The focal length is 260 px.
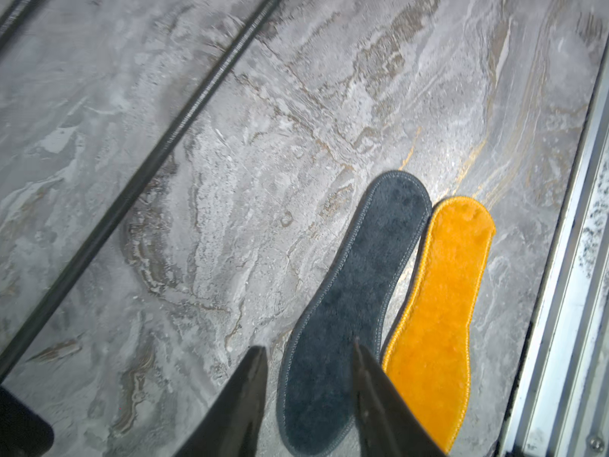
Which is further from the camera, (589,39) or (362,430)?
(589,39)

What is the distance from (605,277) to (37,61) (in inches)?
23.05

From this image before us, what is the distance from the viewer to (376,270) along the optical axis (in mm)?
240

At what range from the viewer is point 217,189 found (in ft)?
0.81

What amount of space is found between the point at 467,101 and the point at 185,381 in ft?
1.21

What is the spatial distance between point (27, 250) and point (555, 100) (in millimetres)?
532

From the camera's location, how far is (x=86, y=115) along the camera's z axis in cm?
25.0

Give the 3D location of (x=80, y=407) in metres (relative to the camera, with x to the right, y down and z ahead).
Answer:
(-0.206, 0.154, 0.248)

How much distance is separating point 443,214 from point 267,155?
0.18 meters

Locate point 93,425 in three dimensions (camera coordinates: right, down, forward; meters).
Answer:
(-0.193, 0.169, 0.248)

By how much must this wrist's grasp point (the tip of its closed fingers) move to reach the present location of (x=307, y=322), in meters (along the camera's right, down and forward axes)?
(0.001, 0.035, 0.144)

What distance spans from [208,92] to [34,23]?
195mm

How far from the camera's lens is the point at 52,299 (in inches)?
9.36

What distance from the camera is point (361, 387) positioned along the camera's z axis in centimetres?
8.2

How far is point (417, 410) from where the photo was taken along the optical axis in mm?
236

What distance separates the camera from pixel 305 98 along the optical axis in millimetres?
246

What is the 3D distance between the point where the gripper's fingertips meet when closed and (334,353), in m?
0.16

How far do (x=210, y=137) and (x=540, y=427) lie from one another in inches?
15.75

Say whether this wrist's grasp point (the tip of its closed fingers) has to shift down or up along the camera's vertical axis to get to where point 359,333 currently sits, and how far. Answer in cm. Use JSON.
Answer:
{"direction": "down", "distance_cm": 4.4}

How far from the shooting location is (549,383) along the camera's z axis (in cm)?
23.8

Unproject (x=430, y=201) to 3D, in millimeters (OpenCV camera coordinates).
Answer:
(121, -25, 241)

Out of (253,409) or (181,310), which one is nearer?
(253,409)

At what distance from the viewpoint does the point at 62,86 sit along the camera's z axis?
0.821ft

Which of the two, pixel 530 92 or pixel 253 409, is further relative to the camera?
pixel 530 92

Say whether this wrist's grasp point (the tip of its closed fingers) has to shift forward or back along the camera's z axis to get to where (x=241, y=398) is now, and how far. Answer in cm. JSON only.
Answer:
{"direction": "back", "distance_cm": 2.8}
